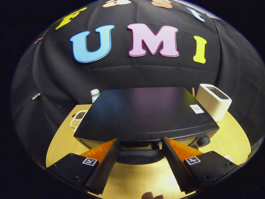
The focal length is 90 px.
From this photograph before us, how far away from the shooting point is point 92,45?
46.9 cm

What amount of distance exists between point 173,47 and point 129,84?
0.460 m

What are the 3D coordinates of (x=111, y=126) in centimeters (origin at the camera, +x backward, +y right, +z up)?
(-16.9, -4.2, -6.0)

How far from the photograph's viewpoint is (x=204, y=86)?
0.389m

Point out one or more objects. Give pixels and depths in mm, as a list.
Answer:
- dark round knob (203, 141): 127 mm
- white sticker (196, 108): 182 mm

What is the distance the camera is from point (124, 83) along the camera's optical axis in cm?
64.8

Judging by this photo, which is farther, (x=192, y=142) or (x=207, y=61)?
(x=207, y=61)

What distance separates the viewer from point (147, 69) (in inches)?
23.39

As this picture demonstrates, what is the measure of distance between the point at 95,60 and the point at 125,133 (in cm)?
59.5

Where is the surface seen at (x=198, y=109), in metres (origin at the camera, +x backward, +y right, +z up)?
(-0.179, 0.163, -0.028)

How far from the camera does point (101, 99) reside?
0.857 ft

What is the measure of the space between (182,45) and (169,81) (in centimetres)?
36.2

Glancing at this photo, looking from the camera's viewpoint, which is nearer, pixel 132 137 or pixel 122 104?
pixel 132 137

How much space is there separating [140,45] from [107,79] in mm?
360

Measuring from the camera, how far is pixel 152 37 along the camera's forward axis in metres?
0.457

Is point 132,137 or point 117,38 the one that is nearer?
point 132,137

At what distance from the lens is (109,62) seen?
1.823 ft

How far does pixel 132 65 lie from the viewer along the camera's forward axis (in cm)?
57.7
